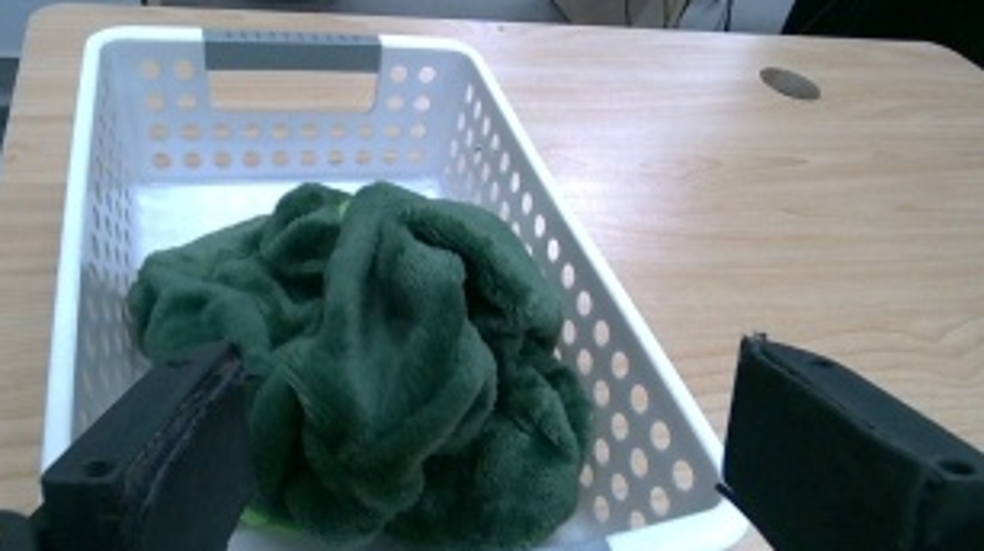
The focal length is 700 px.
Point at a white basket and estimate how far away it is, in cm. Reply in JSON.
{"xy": [187, 164], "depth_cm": 33.4}
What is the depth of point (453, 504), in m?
0.23
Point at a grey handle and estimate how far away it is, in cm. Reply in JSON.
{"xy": [238, 49], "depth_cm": 30.4}
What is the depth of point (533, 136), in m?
0.43
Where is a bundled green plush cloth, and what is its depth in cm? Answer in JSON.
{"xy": [376, 293], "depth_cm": 19.9}
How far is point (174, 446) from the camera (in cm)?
7.4
